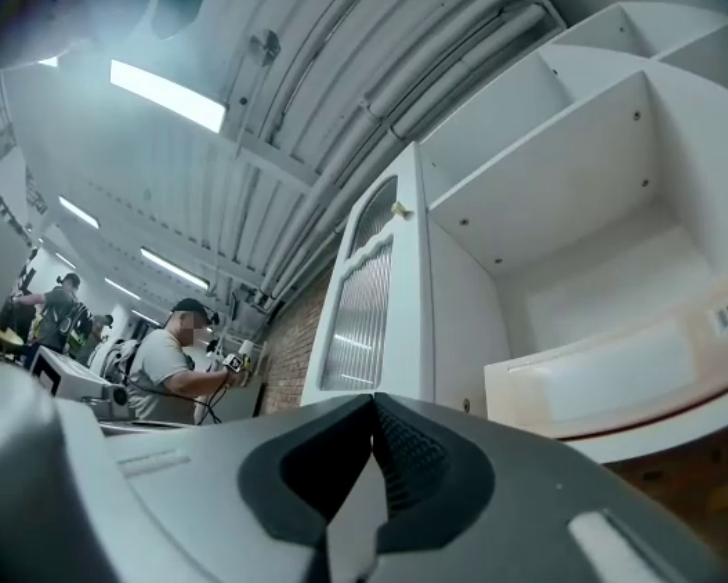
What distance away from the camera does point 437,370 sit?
0.183m

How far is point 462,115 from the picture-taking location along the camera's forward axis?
0.392 metres

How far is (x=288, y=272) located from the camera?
2167 millimetres

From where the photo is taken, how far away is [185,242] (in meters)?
2.511

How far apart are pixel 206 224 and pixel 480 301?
3.049 m

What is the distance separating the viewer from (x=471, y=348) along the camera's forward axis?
238 millimetres

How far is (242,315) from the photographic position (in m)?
3.690

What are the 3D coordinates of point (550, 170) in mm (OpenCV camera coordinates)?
(258, -172, 205)

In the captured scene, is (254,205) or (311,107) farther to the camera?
(254,205)

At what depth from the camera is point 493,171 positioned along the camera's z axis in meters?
0.235

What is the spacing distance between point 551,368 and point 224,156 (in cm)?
234.3

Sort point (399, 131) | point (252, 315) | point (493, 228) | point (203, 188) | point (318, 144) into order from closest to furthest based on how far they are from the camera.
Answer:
point (493, 228) < point (399, 131) < point (318, 144) < point (203, 188) < point (252, 315)

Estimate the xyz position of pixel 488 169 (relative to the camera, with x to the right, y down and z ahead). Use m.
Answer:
(0.168, -0.169, 0.235)

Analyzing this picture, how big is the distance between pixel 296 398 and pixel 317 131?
188.8 cm

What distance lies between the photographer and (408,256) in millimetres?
273

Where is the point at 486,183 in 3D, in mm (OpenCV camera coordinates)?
(174, -157, 251)

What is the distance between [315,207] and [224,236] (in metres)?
1.736

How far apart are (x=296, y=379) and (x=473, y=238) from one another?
1.463m

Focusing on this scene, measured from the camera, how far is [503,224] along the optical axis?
0.300 metres

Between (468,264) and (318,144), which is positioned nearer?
(468,264)

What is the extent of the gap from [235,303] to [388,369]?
12.810 feet

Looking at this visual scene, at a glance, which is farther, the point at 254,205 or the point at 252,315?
the point at 252,315

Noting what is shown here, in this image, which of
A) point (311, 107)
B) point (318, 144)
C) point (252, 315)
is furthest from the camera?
point (252, 315)
